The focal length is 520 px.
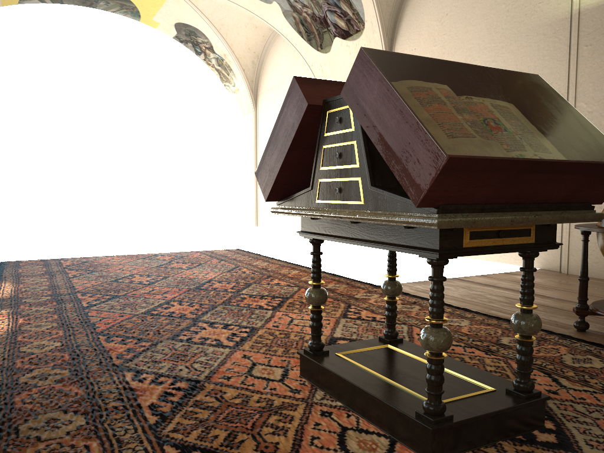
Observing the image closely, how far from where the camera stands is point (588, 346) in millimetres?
4308

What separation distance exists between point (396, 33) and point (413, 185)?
10.8 meters

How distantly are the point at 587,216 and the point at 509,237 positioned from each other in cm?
41

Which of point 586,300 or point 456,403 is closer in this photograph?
point 456,403

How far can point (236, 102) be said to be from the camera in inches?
790

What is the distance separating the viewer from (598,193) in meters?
2.63

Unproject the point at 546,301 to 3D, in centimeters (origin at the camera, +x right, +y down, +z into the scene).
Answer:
(289, 76, 618)

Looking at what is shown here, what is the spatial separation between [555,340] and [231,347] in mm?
2749

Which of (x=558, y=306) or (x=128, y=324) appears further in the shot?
(x=558, y=306)

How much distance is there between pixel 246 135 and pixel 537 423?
18018mm

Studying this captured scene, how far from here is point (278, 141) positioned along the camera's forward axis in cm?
328

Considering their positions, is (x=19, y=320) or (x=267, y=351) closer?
(x=267, y=351)

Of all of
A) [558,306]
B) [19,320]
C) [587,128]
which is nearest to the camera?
[587,128]

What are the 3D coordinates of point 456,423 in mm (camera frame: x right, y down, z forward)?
(732, 884, 2483)

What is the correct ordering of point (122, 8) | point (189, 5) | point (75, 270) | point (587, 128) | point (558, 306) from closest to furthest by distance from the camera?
1. point (587, 128)
2. point (558, 306)
3. point (75, 270)
4. point (189, 5)
5. point (122, 8)

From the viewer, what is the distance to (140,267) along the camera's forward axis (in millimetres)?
8788

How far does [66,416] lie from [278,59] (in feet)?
52.3

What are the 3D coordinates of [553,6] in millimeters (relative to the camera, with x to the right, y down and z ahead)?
(4050, -3715, 8420)

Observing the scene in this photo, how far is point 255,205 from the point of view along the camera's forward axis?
63.5 ft

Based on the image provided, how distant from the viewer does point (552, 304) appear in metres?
6.02

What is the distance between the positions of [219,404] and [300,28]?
1271cm

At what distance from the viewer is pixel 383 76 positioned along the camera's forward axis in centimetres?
232

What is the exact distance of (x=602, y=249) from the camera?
472 centimetres
